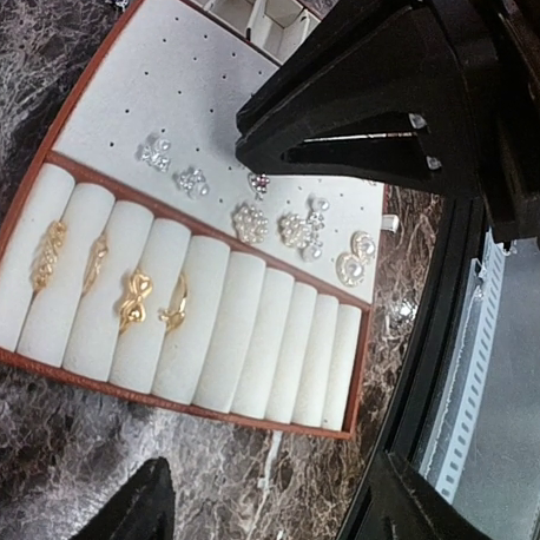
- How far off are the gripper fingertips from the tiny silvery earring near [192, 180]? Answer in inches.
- Approximately 3.8 inches.
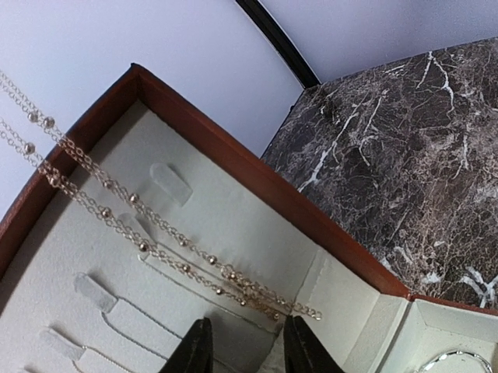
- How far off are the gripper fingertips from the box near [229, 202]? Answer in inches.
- Approximately 2.0 inches.
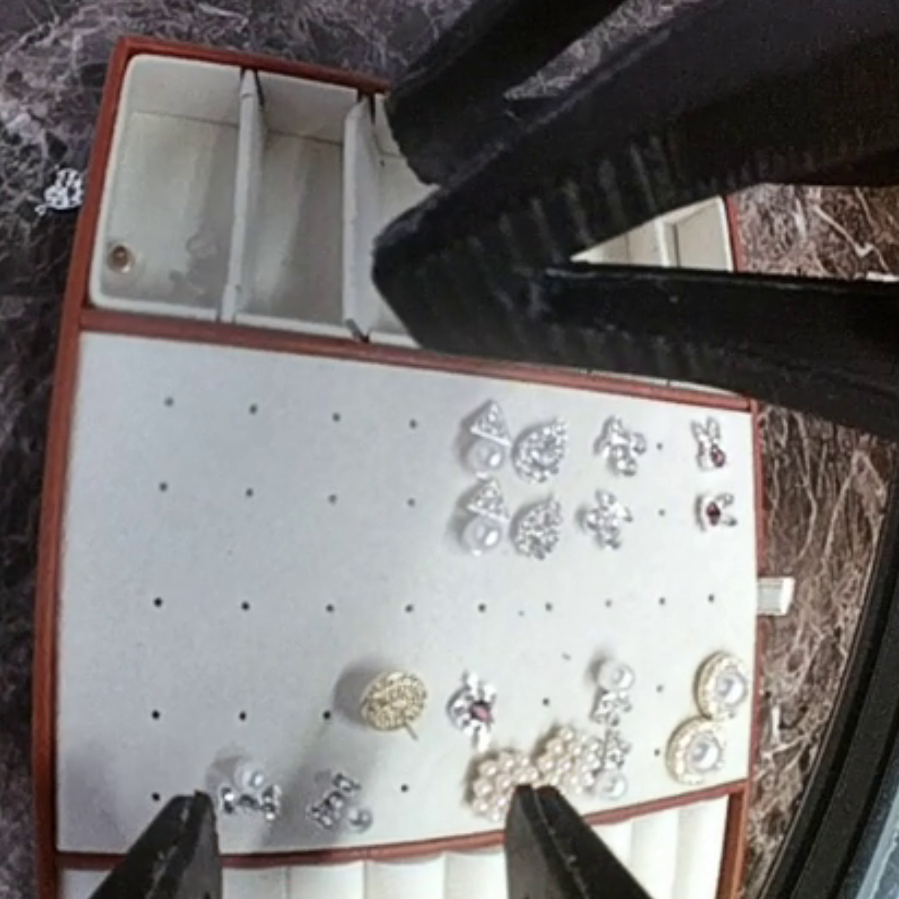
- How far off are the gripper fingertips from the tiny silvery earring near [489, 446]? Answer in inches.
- Approximately 2.8 inches.
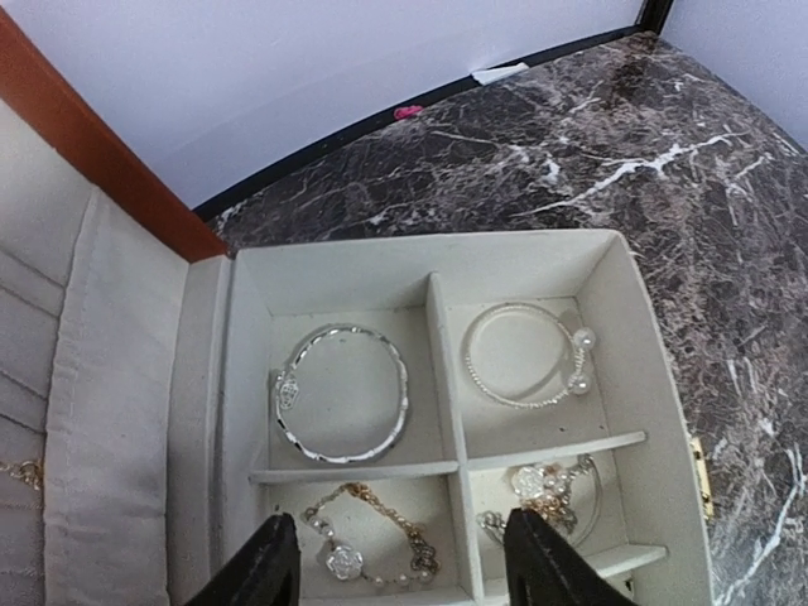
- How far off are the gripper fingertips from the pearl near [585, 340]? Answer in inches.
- Approximately 5.6 inches.
